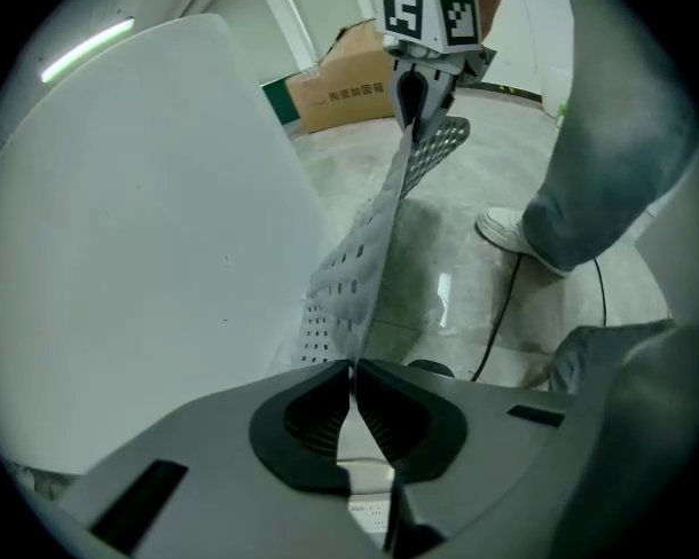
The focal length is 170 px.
Q1. Answer this for the image: the spot at pixel [296, 282] closer to the camera than the spot at pixel [476, 312]?
A1. no

Q2. what's the real distance the spot at pixel [281, 272] to the spot at pixel [296, 282]
Give it in mm. A rough figure will do.
A2. ~57 mm

Q3. Tell me the depth offset from the spot at pixel [499, 325] to the spot at pixel [427, 205]. Give it in mm. A rough figure will do.
A3. ~175 mm

